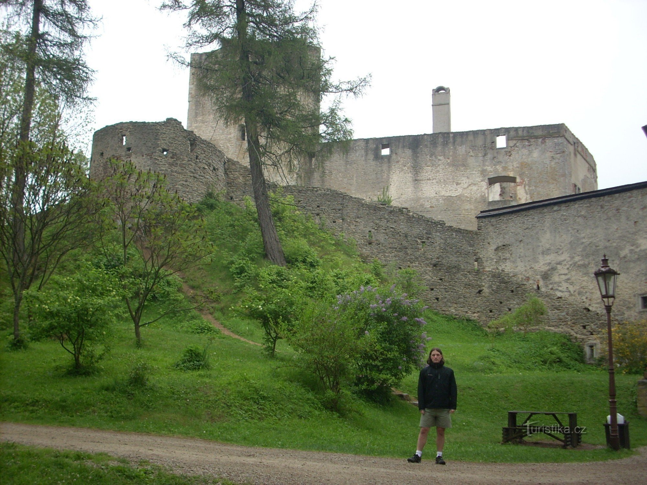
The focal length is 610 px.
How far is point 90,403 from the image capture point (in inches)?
352

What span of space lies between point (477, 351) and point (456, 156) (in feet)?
49.8

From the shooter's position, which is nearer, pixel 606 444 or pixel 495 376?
pixel 606 444

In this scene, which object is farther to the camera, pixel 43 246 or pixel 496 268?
pixel 496 268

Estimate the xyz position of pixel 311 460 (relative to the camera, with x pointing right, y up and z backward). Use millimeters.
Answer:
(-146, -2633, -7352)

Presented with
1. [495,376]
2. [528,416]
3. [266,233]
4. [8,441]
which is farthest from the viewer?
[266,233]

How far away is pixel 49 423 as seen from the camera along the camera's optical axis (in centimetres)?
820

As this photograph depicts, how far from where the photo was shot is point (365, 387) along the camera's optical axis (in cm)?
1188

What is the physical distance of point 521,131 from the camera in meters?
30.8

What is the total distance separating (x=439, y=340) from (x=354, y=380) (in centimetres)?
876

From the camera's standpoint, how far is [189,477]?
6090 millimetres

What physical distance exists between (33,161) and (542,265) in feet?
56.3

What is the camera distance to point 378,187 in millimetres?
31469

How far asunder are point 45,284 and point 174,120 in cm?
1058

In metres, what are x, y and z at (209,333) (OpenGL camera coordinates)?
(-2.85, -2.29, -15.30)

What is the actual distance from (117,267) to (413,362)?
6582 mm

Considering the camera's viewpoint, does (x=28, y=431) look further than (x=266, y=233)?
No

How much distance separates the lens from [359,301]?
12.7 m

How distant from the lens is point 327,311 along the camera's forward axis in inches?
445

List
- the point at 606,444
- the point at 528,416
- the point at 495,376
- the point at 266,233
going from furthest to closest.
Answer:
the point at 266,233 → the point at 495,376 → the point at 528,416 → the point at 606,444

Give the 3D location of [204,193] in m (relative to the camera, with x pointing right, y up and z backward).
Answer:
(-4.46, 1.85, -22.97)

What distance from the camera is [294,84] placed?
1894 cm

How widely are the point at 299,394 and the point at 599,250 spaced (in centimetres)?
1383
